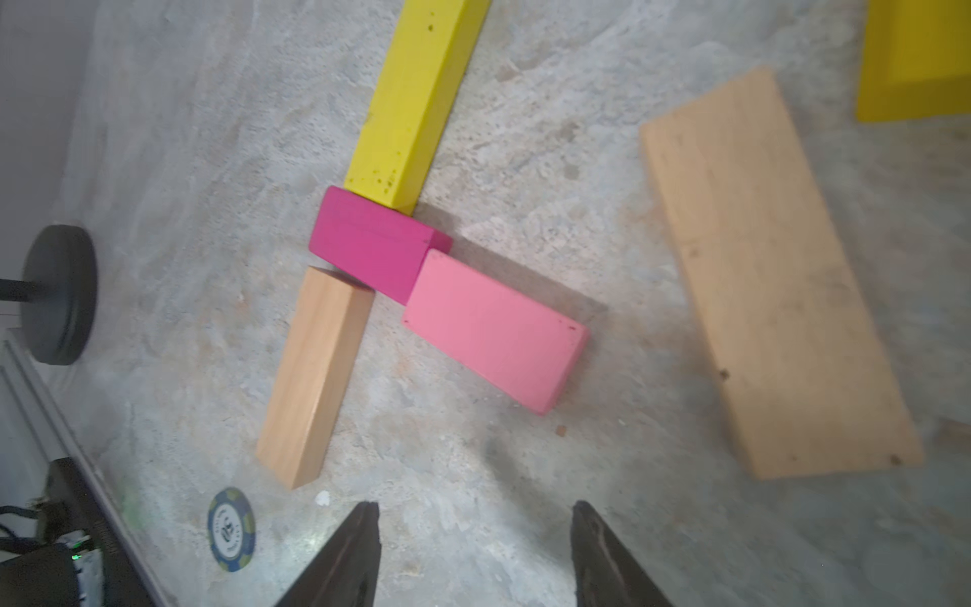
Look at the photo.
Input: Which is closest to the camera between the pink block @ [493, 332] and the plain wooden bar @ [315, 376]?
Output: the pink block
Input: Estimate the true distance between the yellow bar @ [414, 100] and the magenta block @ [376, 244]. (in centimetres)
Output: around 5.3 centimetres
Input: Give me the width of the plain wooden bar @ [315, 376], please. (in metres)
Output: around 0.033 metres
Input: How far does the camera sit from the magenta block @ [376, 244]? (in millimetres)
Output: around 136 millimetres
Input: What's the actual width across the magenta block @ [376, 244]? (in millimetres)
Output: around 29 millimetres
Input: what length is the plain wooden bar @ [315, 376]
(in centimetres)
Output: around 9.3 centimetres
